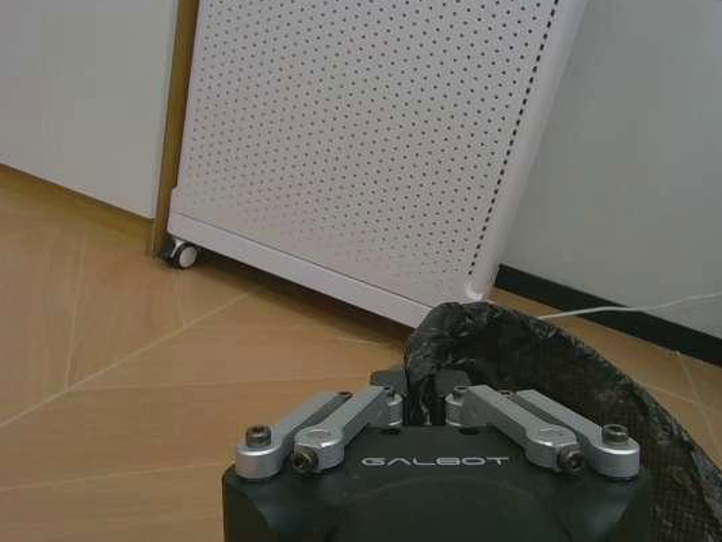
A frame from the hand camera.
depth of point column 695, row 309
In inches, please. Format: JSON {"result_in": 43.6}
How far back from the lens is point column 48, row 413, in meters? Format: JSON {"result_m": 0.583}
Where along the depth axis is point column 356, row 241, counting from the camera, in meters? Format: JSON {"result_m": 0.829}
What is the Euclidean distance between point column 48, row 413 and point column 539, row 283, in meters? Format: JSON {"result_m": 0.981}
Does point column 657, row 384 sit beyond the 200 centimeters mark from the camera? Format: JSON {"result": false}
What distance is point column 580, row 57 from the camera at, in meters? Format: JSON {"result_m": 1.059}
